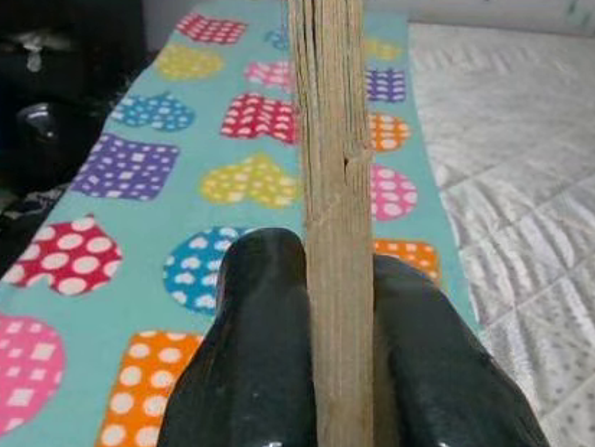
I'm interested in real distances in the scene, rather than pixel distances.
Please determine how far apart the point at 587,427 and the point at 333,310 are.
about 49.9 cm
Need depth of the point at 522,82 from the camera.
about 107.4 cm
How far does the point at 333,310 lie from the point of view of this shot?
about 7.1 cm
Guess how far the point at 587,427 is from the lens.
about 48.2 cm
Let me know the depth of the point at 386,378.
about 6.5 cm
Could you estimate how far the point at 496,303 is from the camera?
about 59.6 cm
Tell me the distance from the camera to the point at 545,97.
about 103.1 cm
